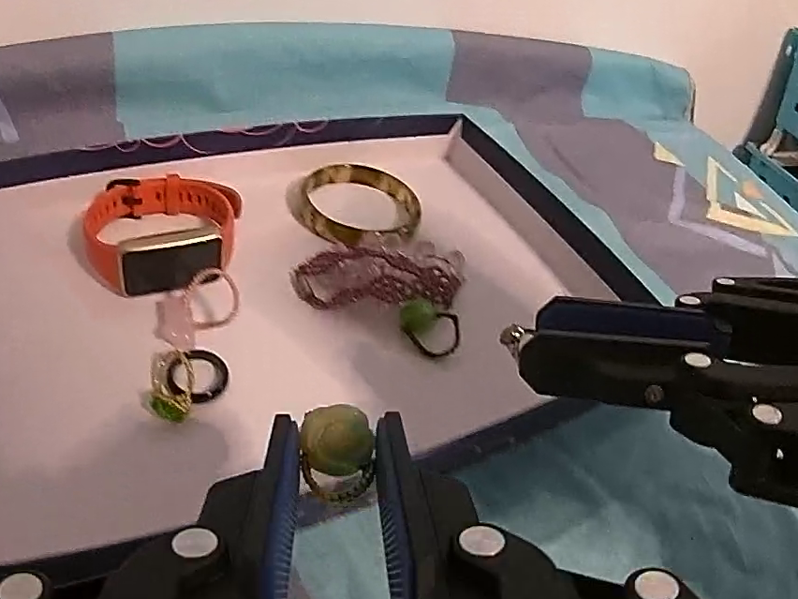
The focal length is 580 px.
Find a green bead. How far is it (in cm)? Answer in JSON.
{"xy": [335, 432], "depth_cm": 12.2}
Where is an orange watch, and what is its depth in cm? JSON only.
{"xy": [142, 262], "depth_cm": 21.2}
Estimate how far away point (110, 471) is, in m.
0.168
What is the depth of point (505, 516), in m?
0.181
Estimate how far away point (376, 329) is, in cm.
23.3
